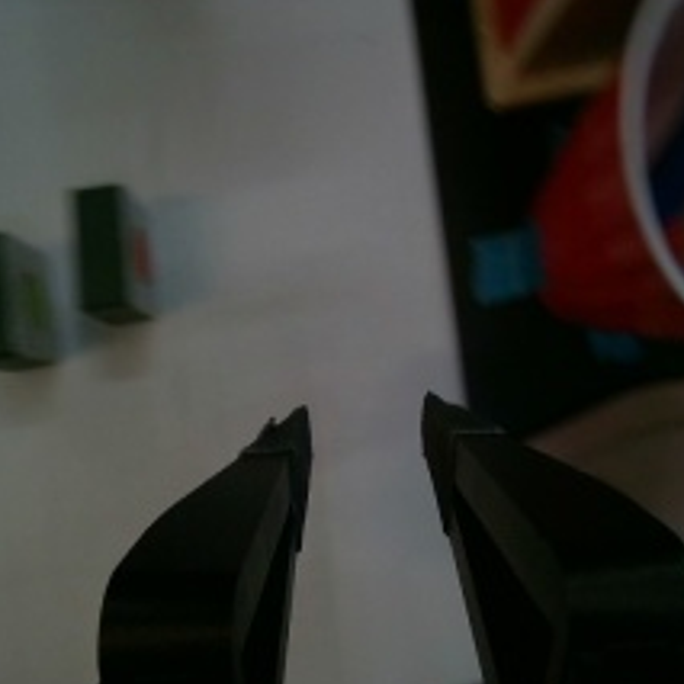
the spot at (x=94, y=213) camera depth:
20.4 centimetres
the spot at (x=656, y=40) camera depth:
15.4 centimetres
the spot at (x=637, y=624) camera depth:
6.9 centimetres
the spot at (x=634, y=374) camera depth:
25.2 centimetres
the spot at (x=226, y=492) camera depth:
9.5 centimetres
the spot at (x=537, y=20) camera depth:
21.9 centimetres
distance camera to the spot at (x=592, y=611):
6.9 centimetres
true distance the spot at (x=226, y=492) to the spot at (x=656, y=40):
16.0 centimetres
